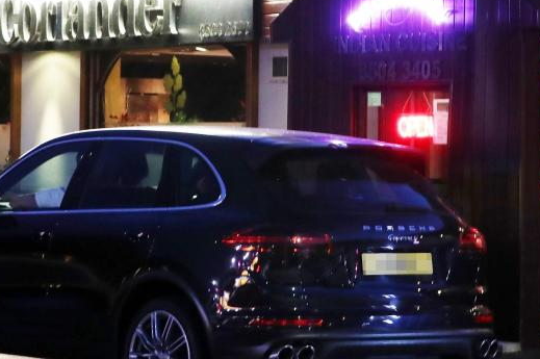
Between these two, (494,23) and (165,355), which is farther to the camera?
(494,23)

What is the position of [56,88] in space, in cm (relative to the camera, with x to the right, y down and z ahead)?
(-238, -101, 2107)

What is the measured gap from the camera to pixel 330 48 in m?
14.9

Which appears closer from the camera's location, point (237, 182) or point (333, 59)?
point (237, 182)

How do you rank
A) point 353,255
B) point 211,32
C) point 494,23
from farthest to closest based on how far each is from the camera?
point 211,32
point 494,23
point 353,255

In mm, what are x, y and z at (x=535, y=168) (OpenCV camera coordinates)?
(1860, -80, 13261)

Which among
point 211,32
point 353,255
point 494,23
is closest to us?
point 353,255

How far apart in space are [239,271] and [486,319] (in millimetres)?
1579

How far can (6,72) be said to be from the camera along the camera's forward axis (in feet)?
72.3

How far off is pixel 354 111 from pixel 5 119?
27.3ft

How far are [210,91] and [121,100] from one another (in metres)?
1.46

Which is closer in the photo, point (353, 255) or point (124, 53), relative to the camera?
point (353, 255)

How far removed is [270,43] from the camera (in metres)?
18.0

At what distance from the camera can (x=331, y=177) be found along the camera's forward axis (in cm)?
1066

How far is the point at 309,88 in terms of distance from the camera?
593 inches

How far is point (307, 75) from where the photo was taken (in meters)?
15.1

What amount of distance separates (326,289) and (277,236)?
1.28 ft

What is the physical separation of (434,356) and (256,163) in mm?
1457

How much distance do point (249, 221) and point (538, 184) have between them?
3.64 m

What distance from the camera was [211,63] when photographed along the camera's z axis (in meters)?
19.3

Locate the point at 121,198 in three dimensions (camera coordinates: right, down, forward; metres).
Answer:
(-0.88, 0.11, 11.13)

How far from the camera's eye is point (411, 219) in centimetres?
1053

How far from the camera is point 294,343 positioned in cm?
1005
